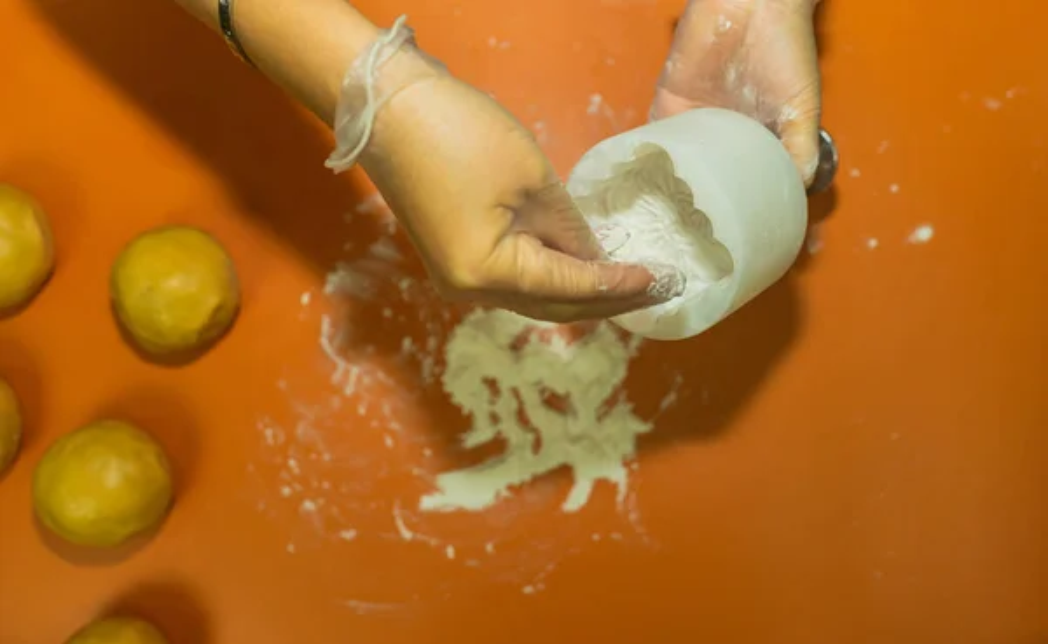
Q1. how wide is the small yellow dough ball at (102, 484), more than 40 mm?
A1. Yes

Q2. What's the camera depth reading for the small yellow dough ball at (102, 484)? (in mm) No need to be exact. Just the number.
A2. 601

